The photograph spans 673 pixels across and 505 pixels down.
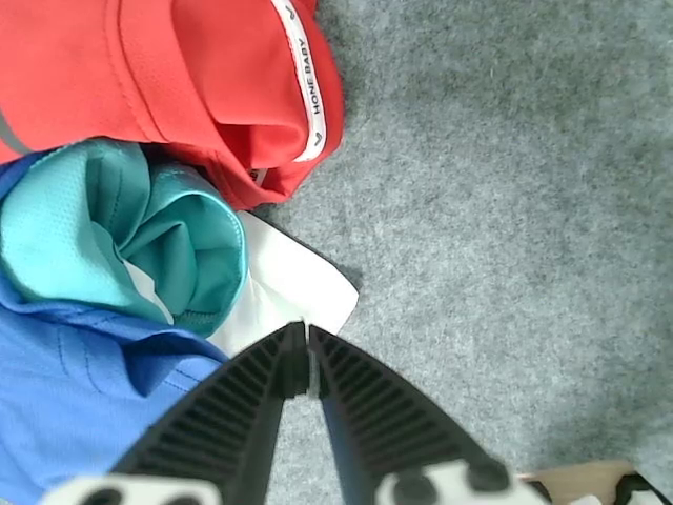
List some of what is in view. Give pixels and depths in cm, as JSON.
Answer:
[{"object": "red shirt", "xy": [159, 74], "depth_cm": 14.2}]

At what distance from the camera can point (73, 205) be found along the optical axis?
0.138 metres

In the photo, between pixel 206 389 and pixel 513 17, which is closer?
pixel 206 389

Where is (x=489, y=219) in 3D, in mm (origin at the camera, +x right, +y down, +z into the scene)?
(73, -16, 225)

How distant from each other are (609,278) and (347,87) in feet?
0.499

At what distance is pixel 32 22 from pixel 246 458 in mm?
131

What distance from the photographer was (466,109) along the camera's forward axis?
21.5 centimetres

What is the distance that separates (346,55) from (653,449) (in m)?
0.248

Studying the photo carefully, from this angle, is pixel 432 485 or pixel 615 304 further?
pixel 615 304

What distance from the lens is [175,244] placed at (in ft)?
0.633

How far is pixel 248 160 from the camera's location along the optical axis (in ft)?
0.624

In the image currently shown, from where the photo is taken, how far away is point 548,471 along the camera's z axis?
252 mm

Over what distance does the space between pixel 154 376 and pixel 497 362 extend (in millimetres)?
164

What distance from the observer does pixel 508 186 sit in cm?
22.1

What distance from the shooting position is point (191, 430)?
89 millimetres

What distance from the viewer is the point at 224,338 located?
236mm

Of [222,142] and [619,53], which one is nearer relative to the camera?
[222,142]

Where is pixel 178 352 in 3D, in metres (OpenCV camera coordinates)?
(-0.057, 0.036, 0.175)
